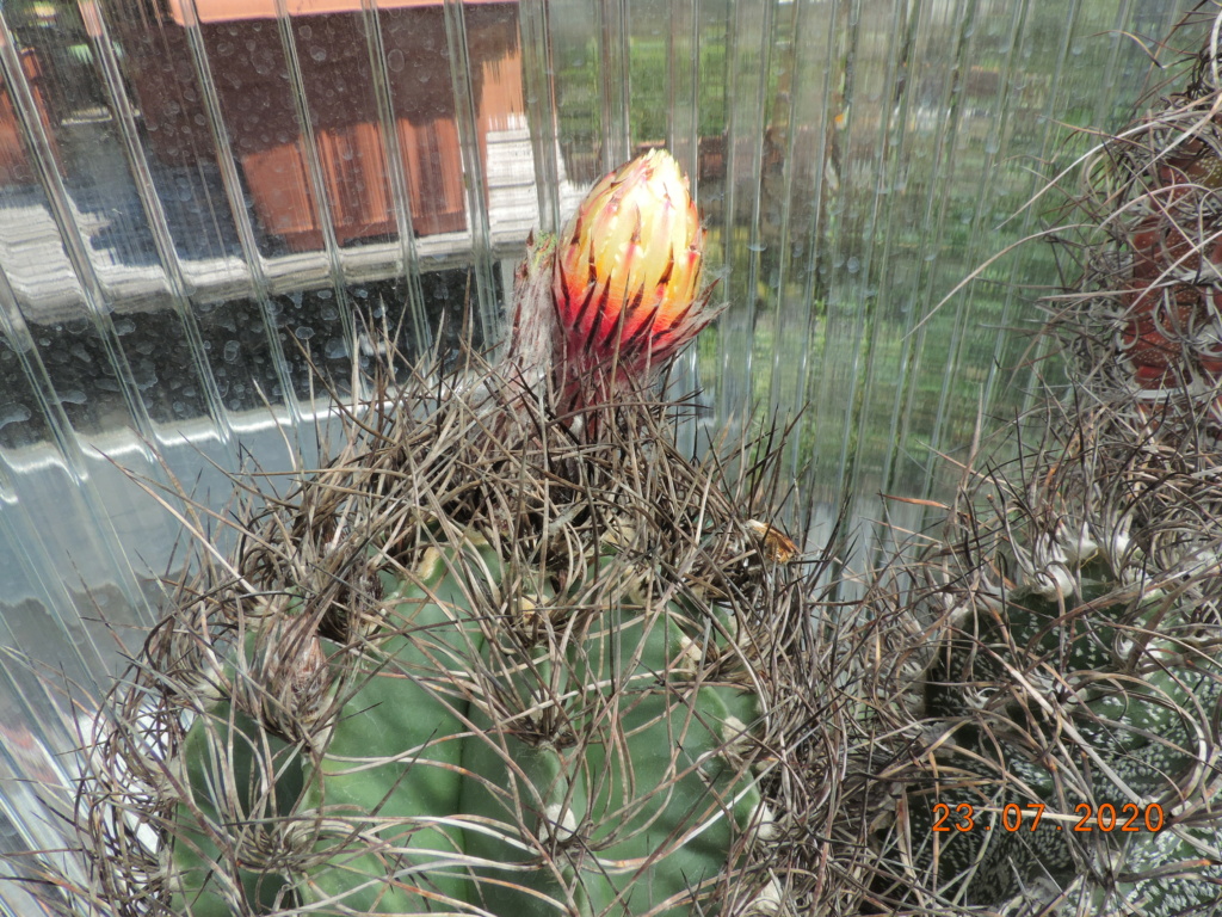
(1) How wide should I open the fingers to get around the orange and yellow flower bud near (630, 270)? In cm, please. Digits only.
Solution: 2.9
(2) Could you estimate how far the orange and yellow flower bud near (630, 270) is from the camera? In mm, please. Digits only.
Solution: 234
